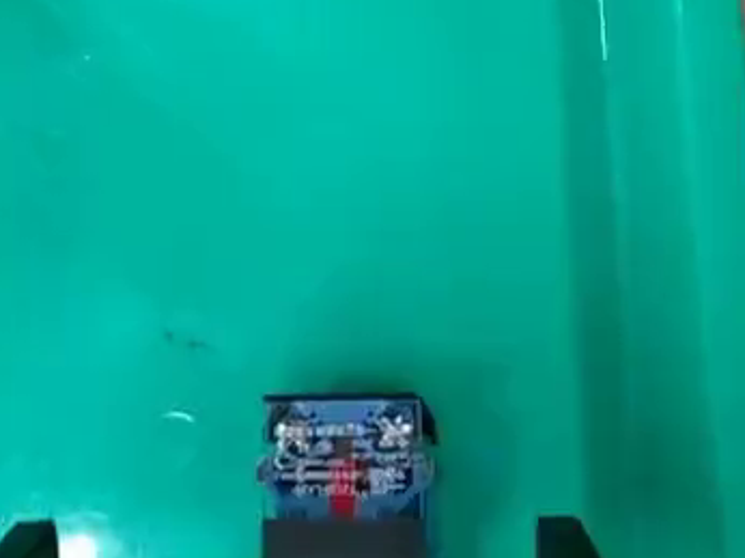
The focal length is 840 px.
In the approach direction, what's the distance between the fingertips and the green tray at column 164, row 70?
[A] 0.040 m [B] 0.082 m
B
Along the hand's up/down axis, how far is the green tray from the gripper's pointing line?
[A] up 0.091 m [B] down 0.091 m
A
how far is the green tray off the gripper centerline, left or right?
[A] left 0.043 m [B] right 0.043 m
A
